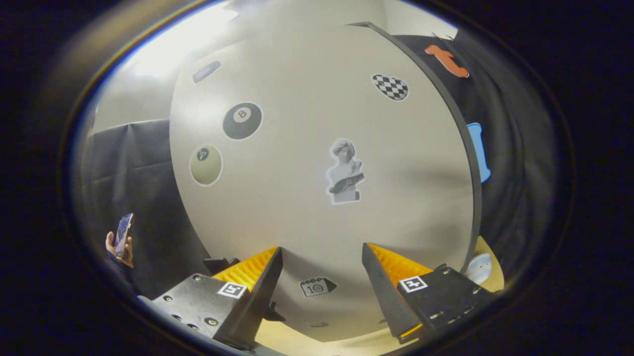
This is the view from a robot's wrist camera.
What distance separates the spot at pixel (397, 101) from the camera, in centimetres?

13.5 centimetres

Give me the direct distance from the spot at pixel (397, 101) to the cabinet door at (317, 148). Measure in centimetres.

10.6 centimetres

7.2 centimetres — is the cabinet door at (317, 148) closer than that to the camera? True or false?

false

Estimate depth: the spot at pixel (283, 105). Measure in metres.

0.129 metres

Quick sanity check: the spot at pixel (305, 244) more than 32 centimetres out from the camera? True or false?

false

